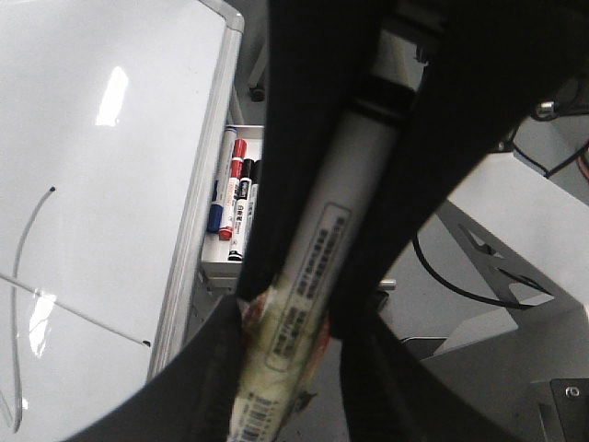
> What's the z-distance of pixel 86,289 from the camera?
27.6 cm.
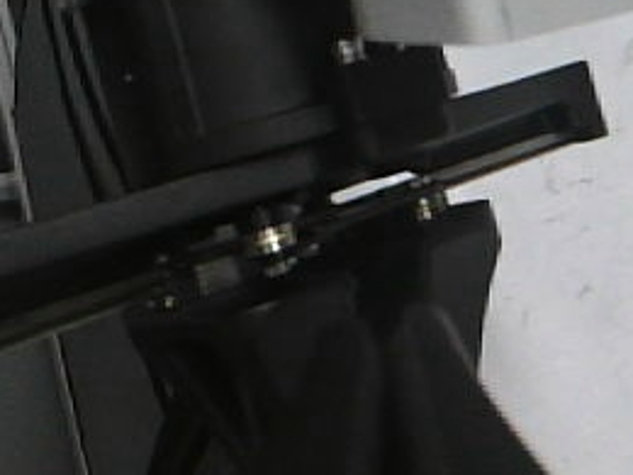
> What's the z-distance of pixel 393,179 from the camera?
25.1 cm.
